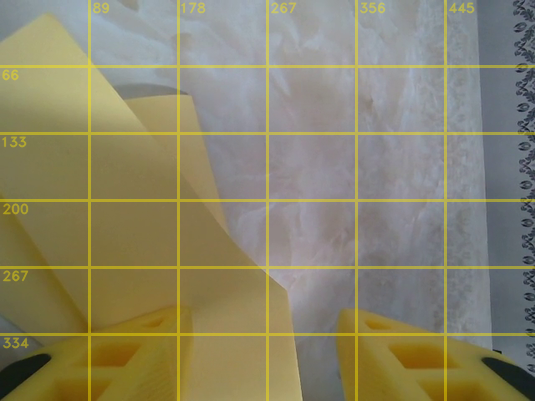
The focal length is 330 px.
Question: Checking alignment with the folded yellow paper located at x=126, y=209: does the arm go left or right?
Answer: left

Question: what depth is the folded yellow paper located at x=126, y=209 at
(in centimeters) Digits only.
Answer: 8.1

